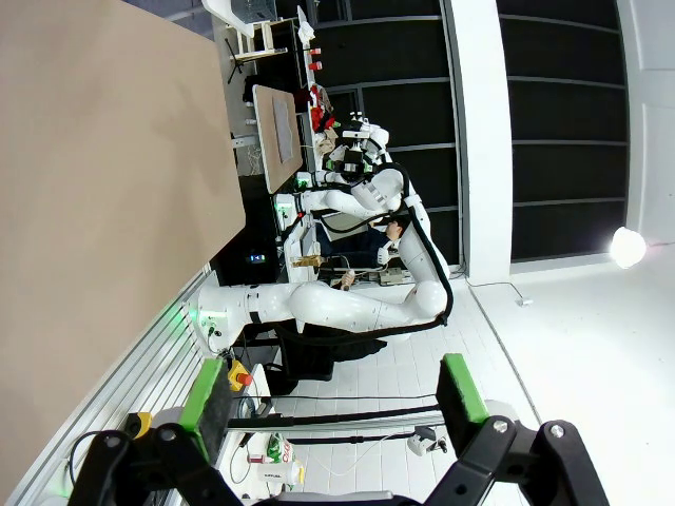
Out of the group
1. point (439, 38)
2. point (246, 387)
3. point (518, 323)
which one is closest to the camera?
point (246, 387)

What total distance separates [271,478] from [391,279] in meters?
4.163

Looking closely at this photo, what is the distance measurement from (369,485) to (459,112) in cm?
441.0

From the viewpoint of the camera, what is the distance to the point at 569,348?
11.073ft

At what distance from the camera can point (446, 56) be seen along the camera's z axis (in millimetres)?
4470

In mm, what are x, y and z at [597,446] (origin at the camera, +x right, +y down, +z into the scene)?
(2031, 1440, 2205)

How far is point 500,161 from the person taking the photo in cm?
465.2

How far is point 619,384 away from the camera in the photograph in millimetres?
2707

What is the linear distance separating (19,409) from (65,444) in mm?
254

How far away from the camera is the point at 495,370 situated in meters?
3.345

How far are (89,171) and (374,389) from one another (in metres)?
3.322

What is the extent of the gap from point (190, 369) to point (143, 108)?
699 millimetres

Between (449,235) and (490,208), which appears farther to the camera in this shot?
(449,235)

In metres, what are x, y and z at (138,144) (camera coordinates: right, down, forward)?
(-0.358, -0.210, 0.611)

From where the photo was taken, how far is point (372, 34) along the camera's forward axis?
441.1cm

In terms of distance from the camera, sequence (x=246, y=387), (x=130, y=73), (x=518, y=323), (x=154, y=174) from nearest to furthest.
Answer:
(x=130, y=73)
(x=154, y=174)
(x=246, y=387)
(x=518, y=323)

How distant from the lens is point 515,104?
177.99 inches

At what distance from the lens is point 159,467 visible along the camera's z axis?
0.310 feet

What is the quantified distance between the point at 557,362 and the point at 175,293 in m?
3.684

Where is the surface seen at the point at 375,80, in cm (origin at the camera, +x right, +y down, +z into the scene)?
(53.6, -236.6, 462.6)

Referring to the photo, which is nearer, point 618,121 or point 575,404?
point 575,404

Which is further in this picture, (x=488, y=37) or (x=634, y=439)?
(x=488, y=37)

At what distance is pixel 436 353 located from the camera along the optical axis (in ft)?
12.413
